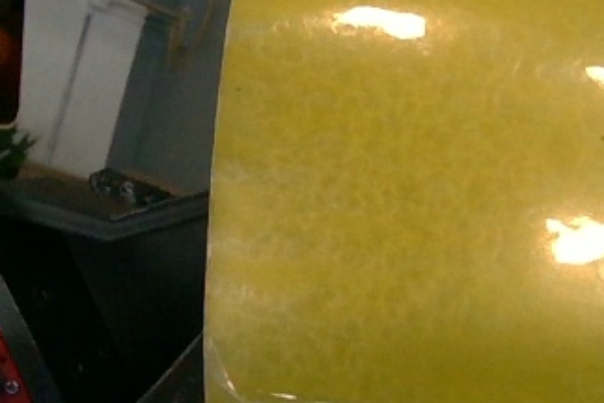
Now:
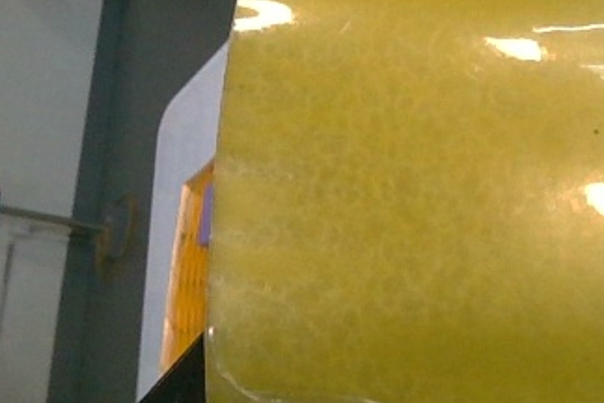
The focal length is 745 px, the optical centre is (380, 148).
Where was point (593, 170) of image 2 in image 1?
moved
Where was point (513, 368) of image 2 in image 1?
moved
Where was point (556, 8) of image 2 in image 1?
moved
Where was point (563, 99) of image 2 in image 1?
moved
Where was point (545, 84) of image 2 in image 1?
moved
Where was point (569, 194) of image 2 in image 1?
moved
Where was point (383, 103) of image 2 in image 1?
moved
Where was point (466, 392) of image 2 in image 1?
moved
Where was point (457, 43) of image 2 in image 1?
moved
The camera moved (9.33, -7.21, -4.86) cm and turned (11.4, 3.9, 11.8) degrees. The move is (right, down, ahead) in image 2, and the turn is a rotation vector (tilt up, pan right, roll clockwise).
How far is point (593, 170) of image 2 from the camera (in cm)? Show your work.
Match in image 1: it moved, so can't triangulate
Depth by eye ≈ 7.0 cm
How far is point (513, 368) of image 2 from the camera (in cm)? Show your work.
Match in image 1: it moved, so can't triangulate
Depth by eye ≈ 6.7 cm
